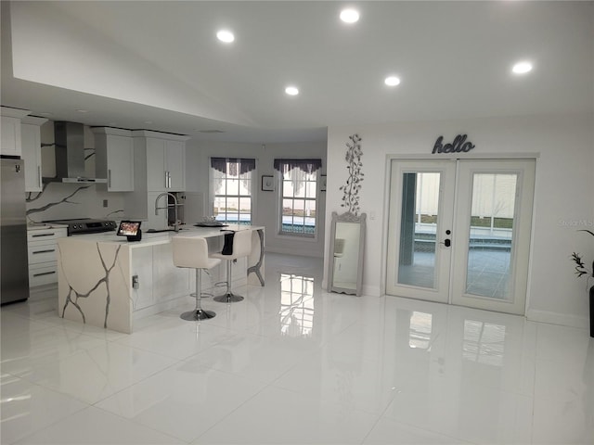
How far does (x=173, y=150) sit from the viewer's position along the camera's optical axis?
8.00 m

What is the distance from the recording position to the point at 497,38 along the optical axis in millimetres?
3705

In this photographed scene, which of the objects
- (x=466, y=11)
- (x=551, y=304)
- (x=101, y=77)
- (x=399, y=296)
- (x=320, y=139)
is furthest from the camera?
(x=320, y=139)

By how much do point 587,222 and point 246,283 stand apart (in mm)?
4636

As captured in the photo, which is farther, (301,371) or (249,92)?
(249,92)

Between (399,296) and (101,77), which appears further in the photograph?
(399,296)

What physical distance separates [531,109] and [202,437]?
4.83 m

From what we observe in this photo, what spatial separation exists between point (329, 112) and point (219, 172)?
444 cm

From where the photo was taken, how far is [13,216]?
537cm

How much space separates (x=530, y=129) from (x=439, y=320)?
101 inches

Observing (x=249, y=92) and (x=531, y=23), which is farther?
(x=249, y=92)

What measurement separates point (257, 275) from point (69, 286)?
8.65 ft

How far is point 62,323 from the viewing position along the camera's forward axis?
15.7 feet

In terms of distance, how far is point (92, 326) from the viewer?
4707 millimetres

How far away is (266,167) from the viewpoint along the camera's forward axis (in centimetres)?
961

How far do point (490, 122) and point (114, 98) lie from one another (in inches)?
175

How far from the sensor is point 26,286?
5.52 metres

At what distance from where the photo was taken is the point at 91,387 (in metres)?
3.33

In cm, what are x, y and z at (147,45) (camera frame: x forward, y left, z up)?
(432, 153, 180)

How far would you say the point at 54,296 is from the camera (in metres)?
5.83

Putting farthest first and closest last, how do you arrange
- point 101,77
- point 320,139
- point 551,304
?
point 320,139, point 551,304, point 101,77

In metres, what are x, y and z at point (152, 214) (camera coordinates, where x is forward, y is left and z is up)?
(7.70, 2.62, 0.14)

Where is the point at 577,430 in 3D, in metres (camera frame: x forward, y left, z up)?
(2.89, -1.91, -1.42)
